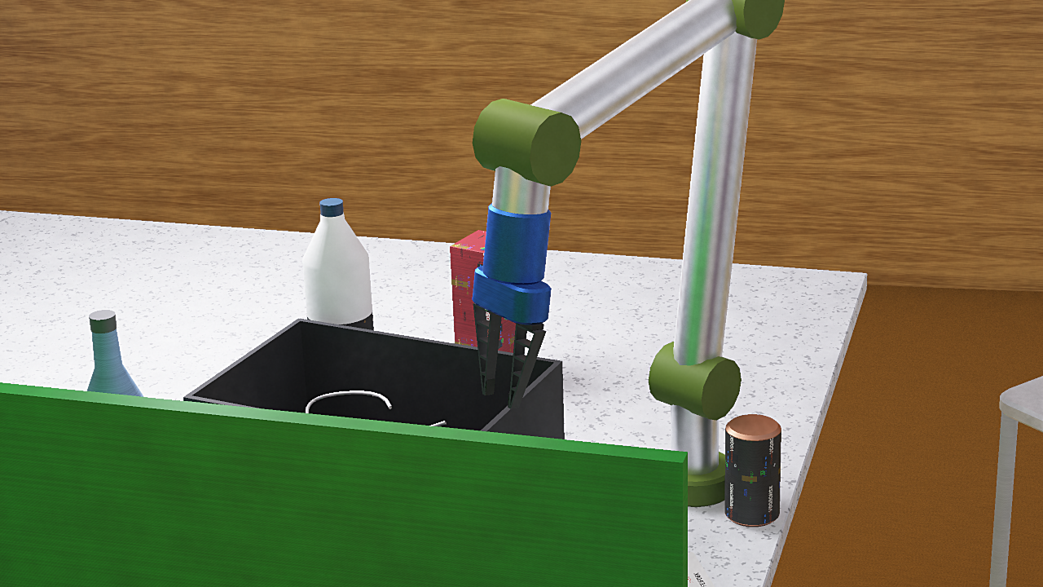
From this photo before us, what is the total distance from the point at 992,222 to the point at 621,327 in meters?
2.174

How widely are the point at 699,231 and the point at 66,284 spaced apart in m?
1.285

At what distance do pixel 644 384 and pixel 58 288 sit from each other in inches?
40.52

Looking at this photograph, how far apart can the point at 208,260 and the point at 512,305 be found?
4.256 ft

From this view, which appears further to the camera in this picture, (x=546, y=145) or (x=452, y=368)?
(x=452, y=368)

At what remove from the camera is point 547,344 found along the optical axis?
2.748 m

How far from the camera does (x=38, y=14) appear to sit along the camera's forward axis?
497.9cm

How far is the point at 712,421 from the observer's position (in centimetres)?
225.7

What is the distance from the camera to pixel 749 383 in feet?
8.522

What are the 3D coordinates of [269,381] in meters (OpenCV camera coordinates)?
(-0.323, 0.113, 2.373)

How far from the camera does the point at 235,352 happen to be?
2759 mm

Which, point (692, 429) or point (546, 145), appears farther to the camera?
point (692, 429)

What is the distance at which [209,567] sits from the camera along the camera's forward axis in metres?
1.684

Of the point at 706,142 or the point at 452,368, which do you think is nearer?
the point at 706,142

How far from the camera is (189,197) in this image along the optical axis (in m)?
5.099

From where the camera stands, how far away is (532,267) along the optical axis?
1938 millimetres

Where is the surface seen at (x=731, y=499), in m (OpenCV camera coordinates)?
(0.251, 0.246, 2.219)

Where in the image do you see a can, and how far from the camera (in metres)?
(752, 470), 2.188 metres
